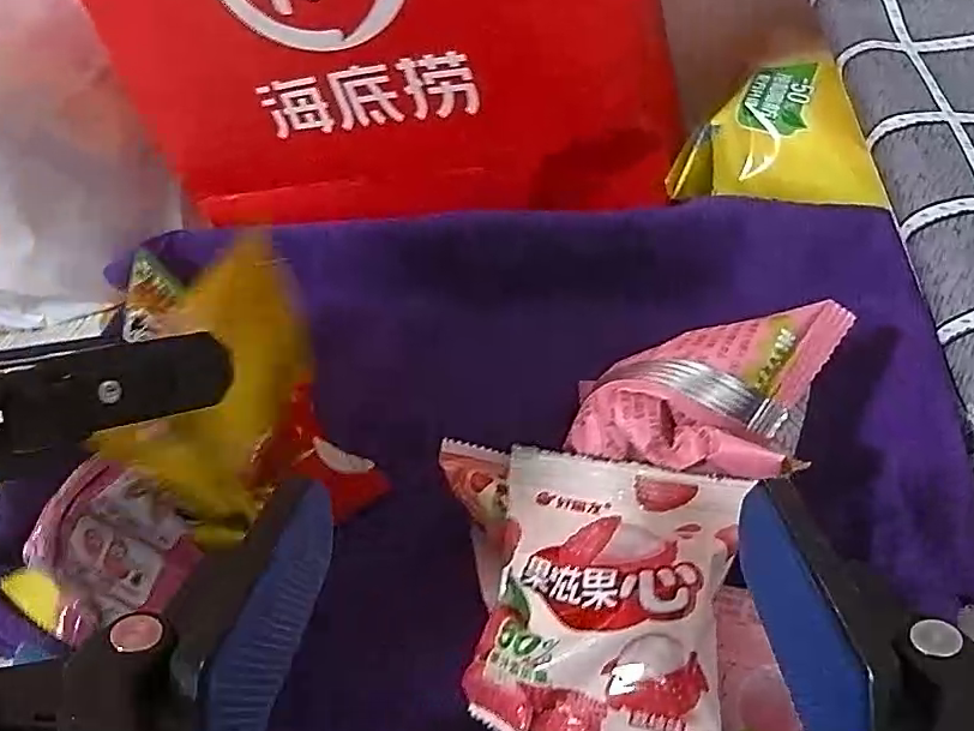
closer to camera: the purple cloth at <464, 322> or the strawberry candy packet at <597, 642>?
strawberry candy packet
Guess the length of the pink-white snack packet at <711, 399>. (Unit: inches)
2.6
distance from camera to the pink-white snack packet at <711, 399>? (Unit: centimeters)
18.0
